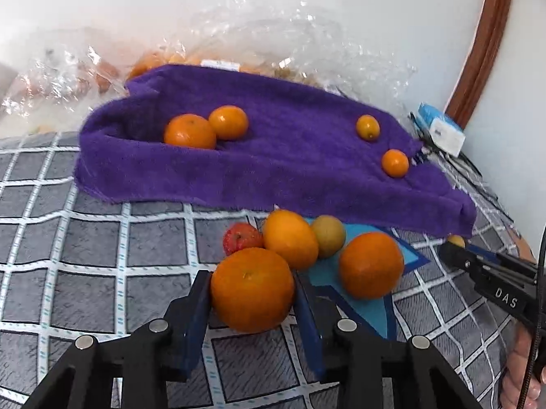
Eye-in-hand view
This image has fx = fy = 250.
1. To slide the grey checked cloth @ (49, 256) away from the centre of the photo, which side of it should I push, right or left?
right
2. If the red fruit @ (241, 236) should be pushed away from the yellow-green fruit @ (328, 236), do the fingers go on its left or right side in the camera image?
right
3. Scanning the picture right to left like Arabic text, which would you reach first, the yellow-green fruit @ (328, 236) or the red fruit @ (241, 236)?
the yellow-green fruit
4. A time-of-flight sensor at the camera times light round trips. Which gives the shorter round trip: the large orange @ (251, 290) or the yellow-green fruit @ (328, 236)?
the large orange
